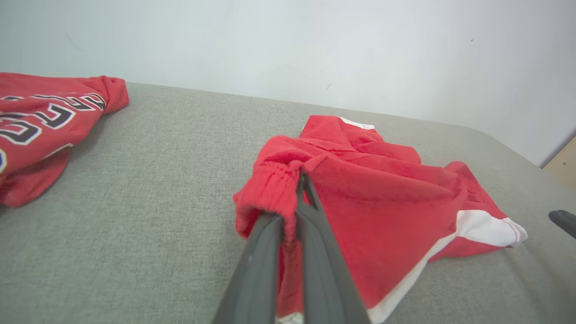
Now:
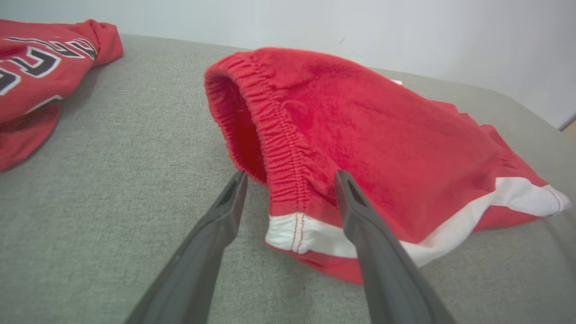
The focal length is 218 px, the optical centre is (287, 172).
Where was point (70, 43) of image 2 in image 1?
[84, 98]
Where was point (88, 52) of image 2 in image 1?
[98, 105]
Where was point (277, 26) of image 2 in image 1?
[269, 74]
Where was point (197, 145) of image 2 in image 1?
[184, 186]
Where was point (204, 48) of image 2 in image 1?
[201, 97]
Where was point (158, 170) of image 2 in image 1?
[149, 208]
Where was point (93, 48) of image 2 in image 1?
[103, 101]
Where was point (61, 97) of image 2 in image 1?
[72, 144]
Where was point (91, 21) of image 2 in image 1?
[103, 77]
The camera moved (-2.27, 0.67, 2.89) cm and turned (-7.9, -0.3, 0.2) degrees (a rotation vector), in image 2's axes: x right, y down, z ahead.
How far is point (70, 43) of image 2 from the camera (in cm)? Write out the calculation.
Match in image 1: (84, 98)
Lens distortion: too large to triangulate
Depth ≈ 18.0 cm
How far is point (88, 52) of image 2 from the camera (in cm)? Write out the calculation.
Match in image 1: (98, 105)
Lens distortion: too large to triangulate
Depth ≈ 18.9 cm
